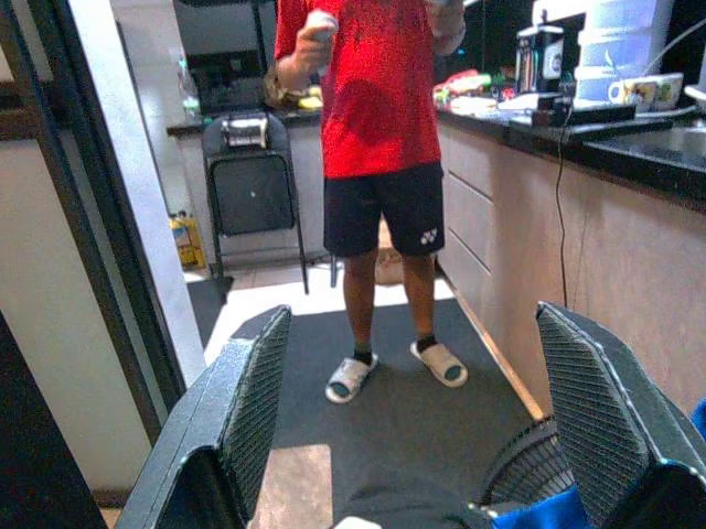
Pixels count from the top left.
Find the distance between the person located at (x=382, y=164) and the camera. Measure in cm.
114.8 cm

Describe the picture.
A person in a red shirt, dark shorts and slippers stands on a dark mat beside a kitchen counter, with two gripper fingers in the foreground.

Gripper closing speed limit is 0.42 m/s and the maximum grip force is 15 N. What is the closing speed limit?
The gripper closing speed limit is 0.42 m/s.

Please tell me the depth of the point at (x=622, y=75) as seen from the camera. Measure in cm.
121.4 cm

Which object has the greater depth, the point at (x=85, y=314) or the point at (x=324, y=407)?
The point at (x=324, y=407)

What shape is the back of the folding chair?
Rectangular with rounded corners

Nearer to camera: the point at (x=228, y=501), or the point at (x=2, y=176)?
The point at (x=228, y=501)

